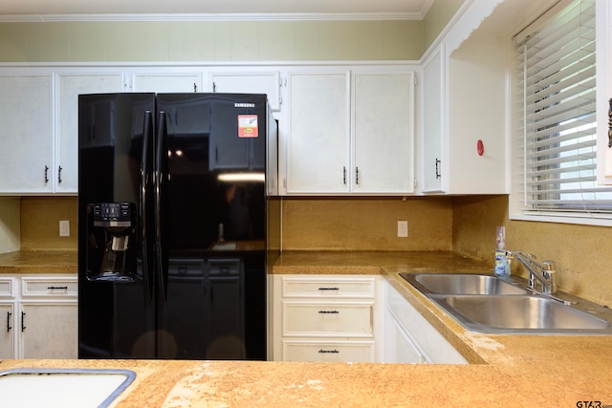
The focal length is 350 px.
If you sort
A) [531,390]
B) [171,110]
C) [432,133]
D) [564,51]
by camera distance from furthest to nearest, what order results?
[432,133] > [171,110] > [564,51] > [531,390]

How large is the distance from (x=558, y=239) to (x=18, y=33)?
346 centimetres

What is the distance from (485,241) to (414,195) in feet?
1.71

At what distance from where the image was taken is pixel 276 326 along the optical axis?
2.04 meters

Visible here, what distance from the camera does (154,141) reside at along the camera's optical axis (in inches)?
69.1

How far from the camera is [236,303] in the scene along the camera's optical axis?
1.79 meters

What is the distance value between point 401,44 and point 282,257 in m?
1.68

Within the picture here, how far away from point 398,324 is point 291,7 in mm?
2079

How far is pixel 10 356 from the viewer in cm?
204

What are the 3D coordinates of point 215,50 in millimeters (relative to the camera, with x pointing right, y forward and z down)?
(-626, 2408, -1067)

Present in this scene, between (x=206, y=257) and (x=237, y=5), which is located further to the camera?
(x=237, y=5)

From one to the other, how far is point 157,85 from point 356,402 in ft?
7.67

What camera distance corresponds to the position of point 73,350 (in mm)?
2059

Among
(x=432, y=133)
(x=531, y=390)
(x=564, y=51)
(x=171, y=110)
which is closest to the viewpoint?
(x=531, y=390)

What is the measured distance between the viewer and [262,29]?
241cm

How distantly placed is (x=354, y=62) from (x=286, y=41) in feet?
1.64

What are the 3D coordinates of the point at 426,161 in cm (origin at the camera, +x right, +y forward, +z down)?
(76, 219, -27)

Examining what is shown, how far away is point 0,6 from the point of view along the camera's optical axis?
2281mm

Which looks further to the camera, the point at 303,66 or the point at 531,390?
the point at 303,66

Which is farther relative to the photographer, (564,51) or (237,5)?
(237,5)

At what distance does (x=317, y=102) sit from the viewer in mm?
2330

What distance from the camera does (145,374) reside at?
0.70 m

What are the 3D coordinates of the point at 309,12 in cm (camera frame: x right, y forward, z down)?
(2, 238, -131)
